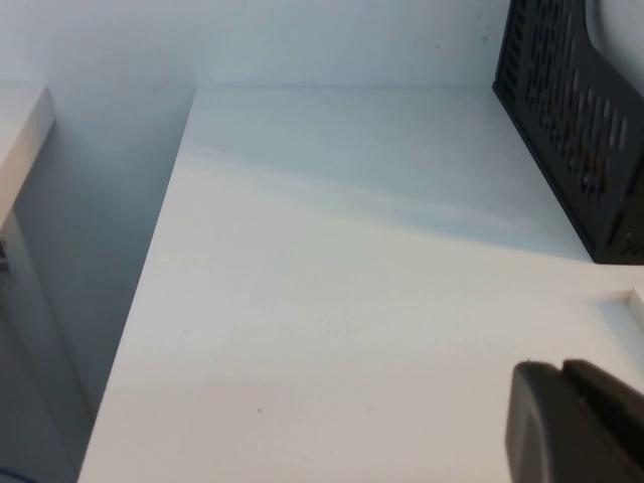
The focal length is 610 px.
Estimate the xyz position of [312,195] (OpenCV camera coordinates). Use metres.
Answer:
(-0.004, -0.040, 0.444)

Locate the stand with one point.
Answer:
(574, 111)

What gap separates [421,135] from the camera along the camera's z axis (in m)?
0.52

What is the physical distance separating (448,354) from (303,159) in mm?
222

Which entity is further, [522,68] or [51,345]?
[51,345]

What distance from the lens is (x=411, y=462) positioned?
273 millimetres

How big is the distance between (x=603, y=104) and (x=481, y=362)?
186mm

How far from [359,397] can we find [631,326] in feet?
0.54

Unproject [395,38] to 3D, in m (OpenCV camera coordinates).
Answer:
(0.072, -0.199, 0.572)

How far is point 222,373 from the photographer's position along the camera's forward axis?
310mm

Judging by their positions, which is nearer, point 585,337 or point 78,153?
point 585,337

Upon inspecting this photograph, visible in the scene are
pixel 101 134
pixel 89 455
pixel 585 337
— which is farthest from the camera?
pixel 101 134

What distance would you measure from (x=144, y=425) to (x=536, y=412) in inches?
9.05

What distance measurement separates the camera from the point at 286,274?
37.3 cm

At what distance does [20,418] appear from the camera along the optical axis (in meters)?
0.69

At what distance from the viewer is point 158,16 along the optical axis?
544 mm

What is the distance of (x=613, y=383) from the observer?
0.327 feet

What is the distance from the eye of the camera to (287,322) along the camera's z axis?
34.0cm
